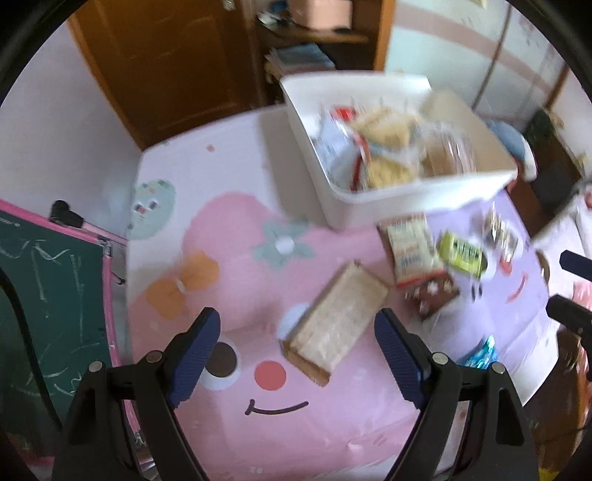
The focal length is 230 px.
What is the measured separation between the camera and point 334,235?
270 mm

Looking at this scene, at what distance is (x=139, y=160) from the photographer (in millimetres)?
1185

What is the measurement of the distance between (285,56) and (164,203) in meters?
1.054

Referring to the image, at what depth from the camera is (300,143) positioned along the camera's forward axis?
0.974ft

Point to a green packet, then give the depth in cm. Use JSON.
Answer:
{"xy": [461, 254], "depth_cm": 23.3}

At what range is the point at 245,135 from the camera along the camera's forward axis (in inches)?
13.75

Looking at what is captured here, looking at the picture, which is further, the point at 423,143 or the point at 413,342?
the point at 423,143

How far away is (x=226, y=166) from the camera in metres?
0.324

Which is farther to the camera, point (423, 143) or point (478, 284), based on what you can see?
point (423, 143)

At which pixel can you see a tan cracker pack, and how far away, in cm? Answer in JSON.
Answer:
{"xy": [336, 322], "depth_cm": 22.0}

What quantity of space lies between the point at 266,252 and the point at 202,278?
8.5 cm

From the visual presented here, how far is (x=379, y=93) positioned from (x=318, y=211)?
0.266 m

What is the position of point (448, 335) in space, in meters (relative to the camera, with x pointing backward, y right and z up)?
(-0.214, 0.186, -0.102)

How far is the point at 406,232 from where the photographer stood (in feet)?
0.823

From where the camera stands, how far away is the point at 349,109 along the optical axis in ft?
1.038

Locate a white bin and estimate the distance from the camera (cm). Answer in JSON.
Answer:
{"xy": [425, 192], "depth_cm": 20.4}

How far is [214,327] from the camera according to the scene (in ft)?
0.338

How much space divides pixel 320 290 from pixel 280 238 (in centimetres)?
7.9

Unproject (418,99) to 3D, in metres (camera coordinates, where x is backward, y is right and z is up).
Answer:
(-0.331, 0.249, 0.303)
